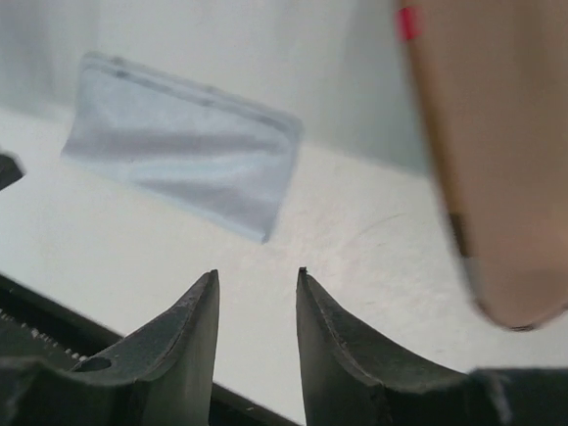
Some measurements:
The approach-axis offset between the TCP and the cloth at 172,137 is 109 mm.
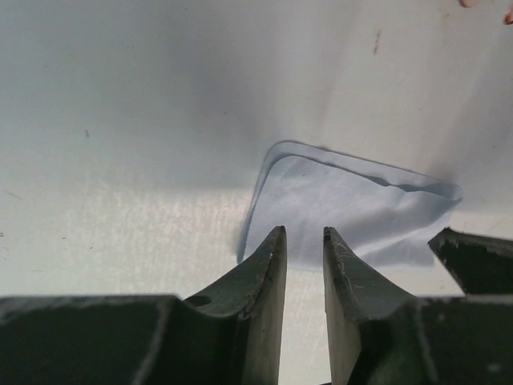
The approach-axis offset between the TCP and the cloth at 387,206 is 45 mm.
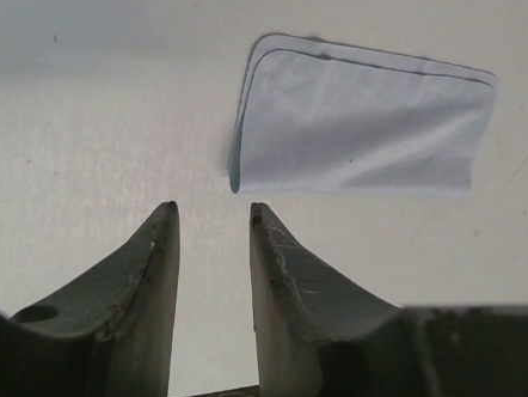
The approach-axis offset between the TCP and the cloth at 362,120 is 82 mm.
